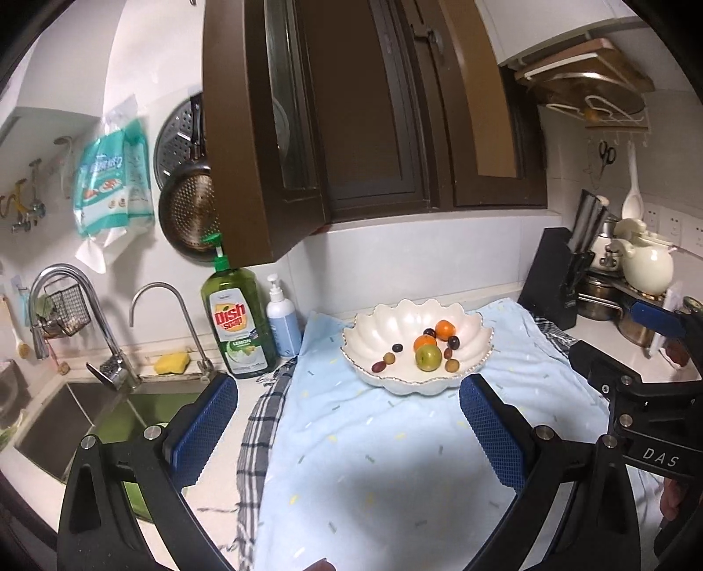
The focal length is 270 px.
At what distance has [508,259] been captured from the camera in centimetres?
62.3

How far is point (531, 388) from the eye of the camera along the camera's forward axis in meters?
0.37

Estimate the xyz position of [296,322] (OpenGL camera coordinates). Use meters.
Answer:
(-0.108, -0.049, -0.561)

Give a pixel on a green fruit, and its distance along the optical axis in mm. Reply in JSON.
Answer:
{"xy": [429, 358], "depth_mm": 451}

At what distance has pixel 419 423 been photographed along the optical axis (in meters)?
0.37

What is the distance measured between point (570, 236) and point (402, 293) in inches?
17.12

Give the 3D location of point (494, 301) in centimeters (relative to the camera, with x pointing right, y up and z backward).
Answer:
(37.1, -0.8, -61.4)

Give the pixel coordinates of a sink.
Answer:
(83, 417)

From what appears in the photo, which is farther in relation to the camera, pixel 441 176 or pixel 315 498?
pixel 441 176

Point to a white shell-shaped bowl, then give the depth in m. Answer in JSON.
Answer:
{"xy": [378, 327], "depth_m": 0.585}

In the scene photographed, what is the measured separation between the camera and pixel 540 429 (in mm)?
64

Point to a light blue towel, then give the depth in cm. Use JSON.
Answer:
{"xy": [374, 461], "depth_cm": 31.5}

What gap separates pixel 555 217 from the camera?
59.0cm

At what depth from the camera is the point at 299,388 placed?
0.47m

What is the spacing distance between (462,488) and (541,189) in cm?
81.3

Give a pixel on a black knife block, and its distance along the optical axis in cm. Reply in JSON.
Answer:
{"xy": [556, 277], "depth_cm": 47.3}

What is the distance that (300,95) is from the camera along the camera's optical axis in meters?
0.41

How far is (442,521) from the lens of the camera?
0.703ft

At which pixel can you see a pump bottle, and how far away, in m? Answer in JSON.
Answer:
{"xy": [284, 319], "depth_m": 0.529}

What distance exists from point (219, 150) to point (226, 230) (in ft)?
0.29

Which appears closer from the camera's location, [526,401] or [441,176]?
[526,401]

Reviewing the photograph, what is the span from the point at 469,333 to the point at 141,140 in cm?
83.5
